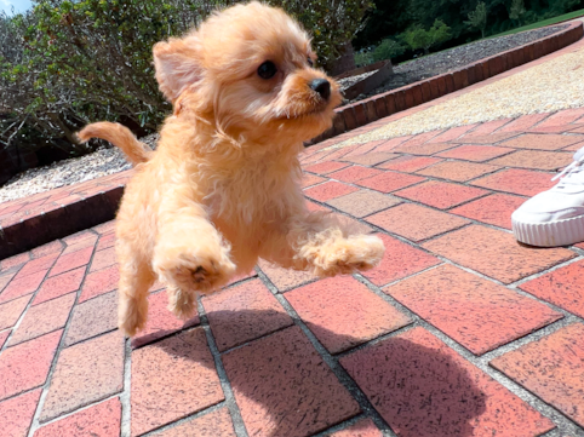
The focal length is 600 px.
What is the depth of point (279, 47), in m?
0.51
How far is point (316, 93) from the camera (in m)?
0.48
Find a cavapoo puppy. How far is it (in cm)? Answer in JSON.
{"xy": [228, 166], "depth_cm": 50.7}
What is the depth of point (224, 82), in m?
0.50
